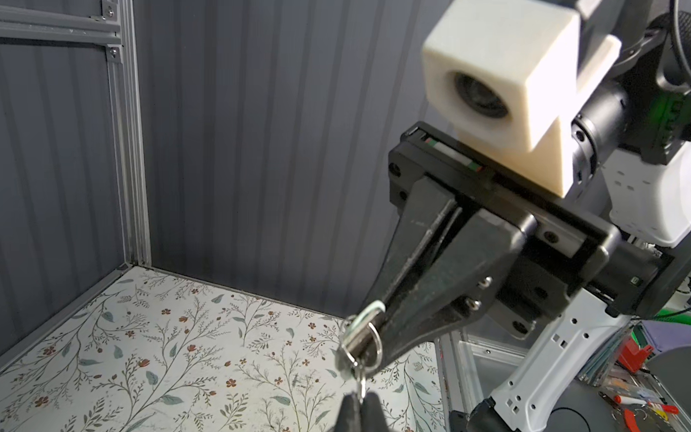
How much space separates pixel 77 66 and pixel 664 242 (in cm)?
84.4

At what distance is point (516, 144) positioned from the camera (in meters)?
0.090

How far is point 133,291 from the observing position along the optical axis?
70.7 centimetres

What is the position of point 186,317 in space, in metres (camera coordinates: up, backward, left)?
(-0.191, -0.677, 0.318)

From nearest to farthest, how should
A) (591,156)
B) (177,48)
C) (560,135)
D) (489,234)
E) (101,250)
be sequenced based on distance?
(560,135) < (489,234) < (591,156) < (177,48) < (101,250)

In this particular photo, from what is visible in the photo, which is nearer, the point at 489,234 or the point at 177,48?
the point at 489,234

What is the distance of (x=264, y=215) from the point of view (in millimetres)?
739

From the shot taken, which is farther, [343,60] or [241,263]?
[241,263]

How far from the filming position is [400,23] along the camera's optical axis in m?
0.561

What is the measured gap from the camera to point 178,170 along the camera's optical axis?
72.5 cm

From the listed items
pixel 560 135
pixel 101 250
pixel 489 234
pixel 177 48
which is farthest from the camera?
pixel 101 250

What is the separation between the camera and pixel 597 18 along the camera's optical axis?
7.7 centimetres

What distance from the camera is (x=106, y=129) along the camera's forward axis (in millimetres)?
663

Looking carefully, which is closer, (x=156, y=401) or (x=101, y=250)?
(x=156, y=401)

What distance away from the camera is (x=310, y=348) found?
0.669m

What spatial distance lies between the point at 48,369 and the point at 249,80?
55.2cm

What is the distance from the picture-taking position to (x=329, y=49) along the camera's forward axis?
1.942 ft

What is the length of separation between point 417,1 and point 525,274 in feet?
1.740

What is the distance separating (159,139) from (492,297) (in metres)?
0.737

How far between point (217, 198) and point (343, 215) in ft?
0.914

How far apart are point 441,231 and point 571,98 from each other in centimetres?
6.7

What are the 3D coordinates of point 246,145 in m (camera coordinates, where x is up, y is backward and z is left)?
(0.132, -0.683, 0.199)

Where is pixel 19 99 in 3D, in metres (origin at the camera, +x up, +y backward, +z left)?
(0.156, -0.499, 0.468)
